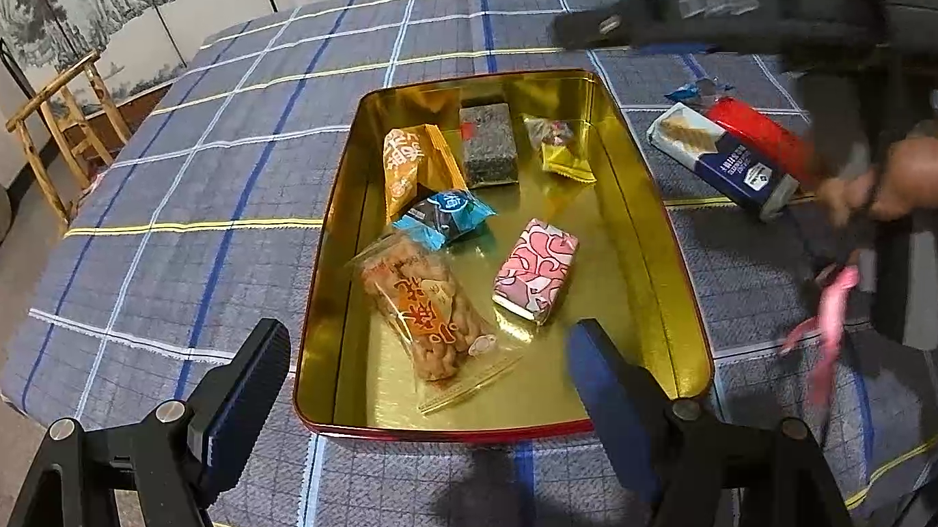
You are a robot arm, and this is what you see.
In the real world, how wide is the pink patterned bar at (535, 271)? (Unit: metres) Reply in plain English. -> The real-world width of the pink patterned bar at (535, 271) is close to 0.033 m.
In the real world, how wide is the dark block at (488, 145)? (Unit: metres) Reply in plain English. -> The real-world width of the dark block at (488, 145) is close to 0.035 m.
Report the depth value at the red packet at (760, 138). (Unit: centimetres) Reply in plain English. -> The z-distance from the camera to the red packet at (760, 138) is 25.3 cm.
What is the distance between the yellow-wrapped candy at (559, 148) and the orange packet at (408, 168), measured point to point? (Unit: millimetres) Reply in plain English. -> The distance of the yellow-wrapped candy at (559, 148) from the orange packet at (408, 168) is about 99 mm.
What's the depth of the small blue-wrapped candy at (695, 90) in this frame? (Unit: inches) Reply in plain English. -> The camera sees the small blue-wrapped candy at (695, 90) at a depth of 11.4 in.
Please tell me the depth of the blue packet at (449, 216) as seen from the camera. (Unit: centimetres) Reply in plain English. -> In camera coordinates, the blue packet at (449, 216) has a depth of 24.4 cm.
